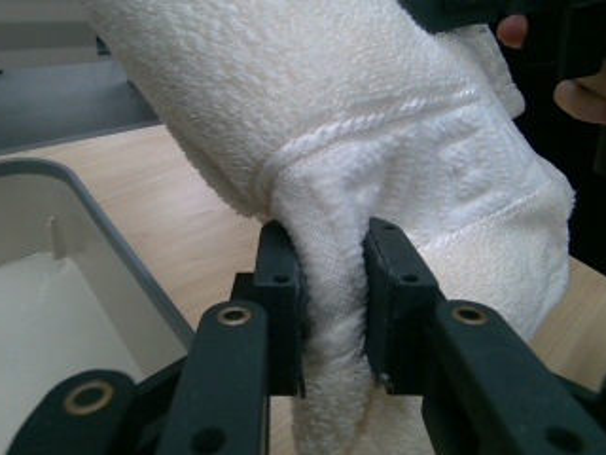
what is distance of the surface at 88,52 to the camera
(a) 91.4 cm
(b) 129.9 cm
b
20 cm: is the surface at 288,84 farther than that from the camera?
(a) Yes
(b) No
b
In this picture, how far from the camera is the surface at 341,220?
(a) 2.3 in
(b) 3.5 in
b
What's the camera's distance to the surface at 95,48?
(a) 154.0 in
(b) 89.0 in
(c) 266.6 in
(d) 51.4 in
d
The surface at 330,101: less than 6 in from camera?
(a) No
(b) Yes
b
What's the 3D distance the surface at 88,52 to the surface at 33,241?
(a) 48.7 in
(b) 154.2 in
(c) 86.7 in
a
